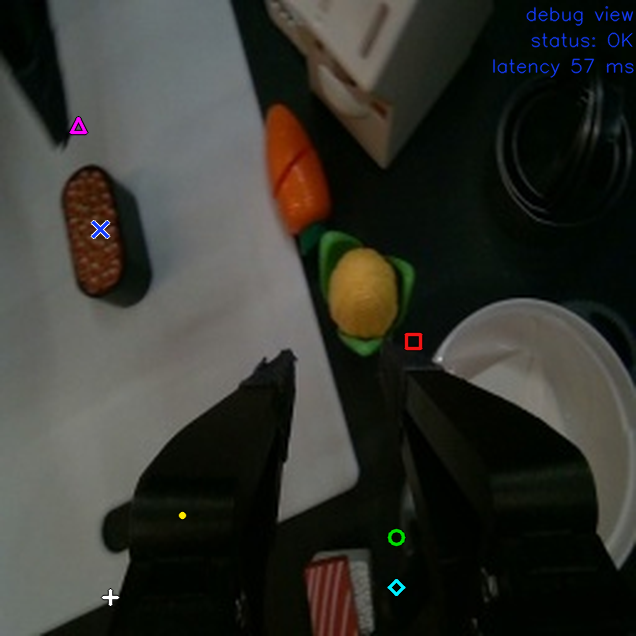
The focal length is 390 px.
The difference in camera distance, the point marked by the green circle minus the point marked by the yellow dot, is 0.183 m.
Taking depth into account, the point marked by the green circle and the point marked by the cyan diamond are 0.021 m apart.
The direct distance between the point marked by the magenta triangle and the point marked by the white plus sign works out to 0.259 m.
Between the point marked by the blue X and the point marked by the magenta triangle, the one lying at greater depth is the point marked by the magenta triangle.
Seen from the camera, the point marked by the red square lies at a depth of 0.253 m.
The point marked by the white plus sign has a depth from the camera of 0.254 m.
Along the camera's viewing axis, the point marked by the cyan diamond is 0.233 m out.
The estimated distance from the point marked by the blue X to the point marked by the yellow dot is 0.239 m.
